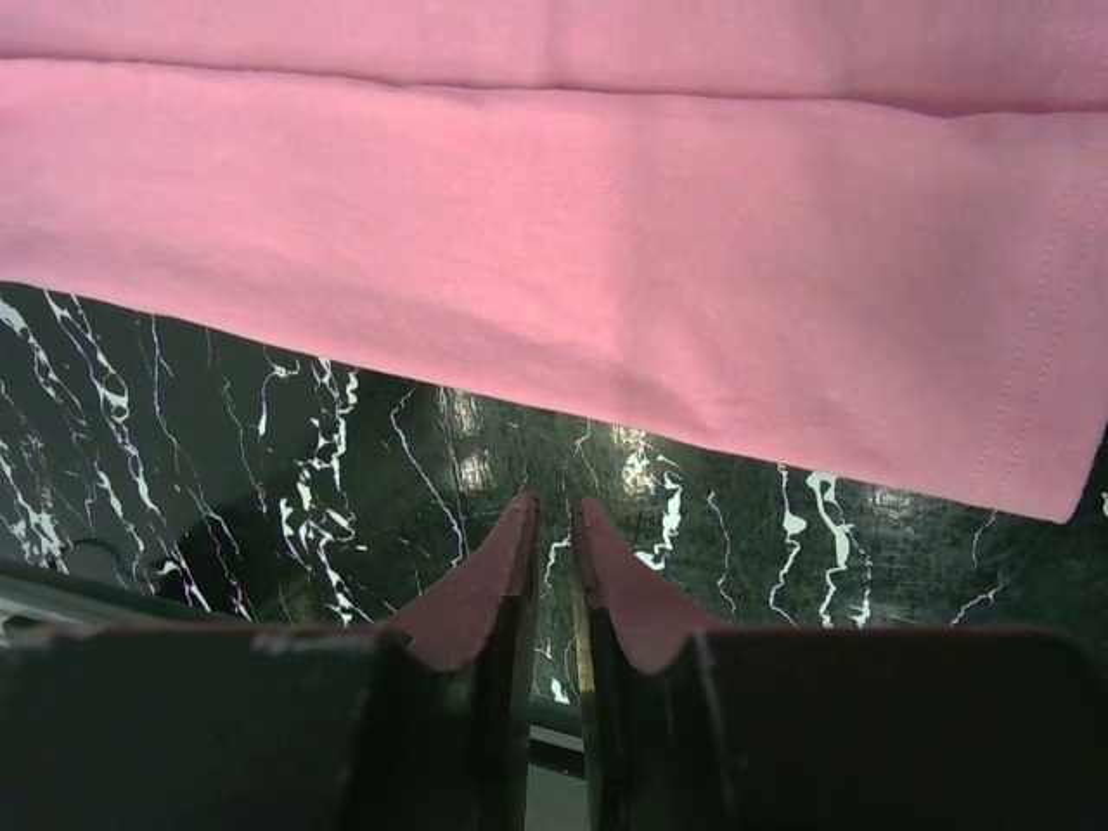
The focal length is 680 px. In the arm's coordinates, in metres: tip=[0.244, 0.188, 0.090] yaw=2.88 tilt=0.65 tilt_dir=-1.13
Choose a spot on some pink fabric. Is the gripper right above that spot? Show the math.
Pink fabric: at (779, 260)
Spot straight below the gripper: (662, 400)
Error right in the picture ~ 0.031 m
Error up in the picture ~ 0.044 m
Picture right, in the arm's axes = (cos(yaw), sin(yaw)) = (cos(2.88), sin(2.88)) = (-0.966, 0.259)
Picture up, in the arm's axes = (-sin(yaw), cos(yaw)) = (-0.259, -0.966)
Move = error right * picture right + error up * picture up = 0.031 * (-0.966, 0.259) + 0.044 * (-0.259, -0.966) = (-0.041, -0.034) m
New position = tip + move = (0.244, 0.188) + (-0.041, -0.034) = (0.203, 0.154) m
Distance to move = sqrt((-0.041)**2 + (-0.034)**2) = 0.053 m
Lined up (within 0.02 m)? 0.053 >= 0.02, so no
